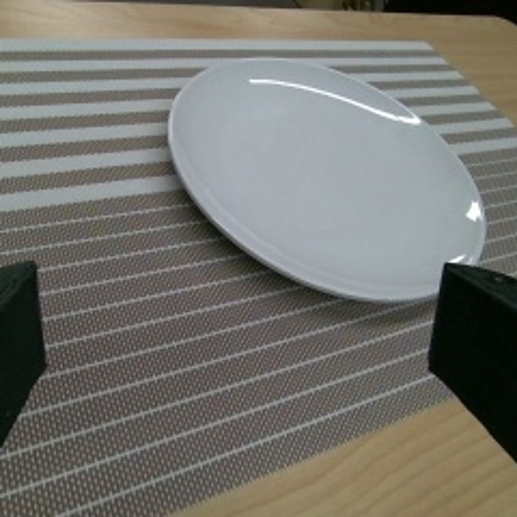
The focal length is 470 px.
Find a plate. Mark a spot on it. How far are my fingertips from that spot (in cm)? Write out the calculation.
Where the fingertips would meet: at (238, 285), depth: about 11.2 cm
Plate: at (328, 171), depth: about 30.3 cm
Ahead = object depth - fingertip depth = 30.3 - 11.2 = 19.1 cm
Right of the fingertips: about 7.7 cm
Down from the fingertips: about -6.3 cm
Straight-line distance = sqrt(ahead^2 + right^2 + down^2) = sqrt(19.1^2 + 7.7^2 + (-6.3)^2) = 21.5 cm
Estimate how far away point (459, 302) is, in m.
0.088
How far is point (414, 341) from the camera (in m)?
0.243
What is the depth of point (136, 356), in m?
0.201
